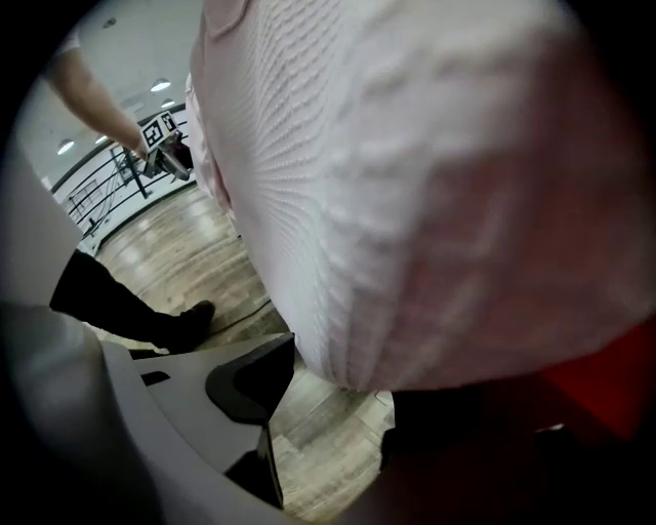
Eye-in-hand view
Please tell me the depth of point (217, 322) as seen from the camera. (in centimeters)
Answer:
Approx. 55.9cm.
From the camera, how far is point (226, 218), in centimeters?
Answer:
Approx. 102.1cm.
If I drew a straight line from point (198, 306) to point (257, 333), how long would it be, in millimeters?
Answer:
Approx. 322mm.
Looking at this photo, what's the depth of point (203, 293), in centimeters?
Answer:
Approx. 63.3cm.
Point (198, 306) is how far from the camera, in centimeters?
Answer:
Approx. 55.6cm.
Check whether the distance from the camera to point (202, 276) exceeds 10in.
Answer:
Yes.
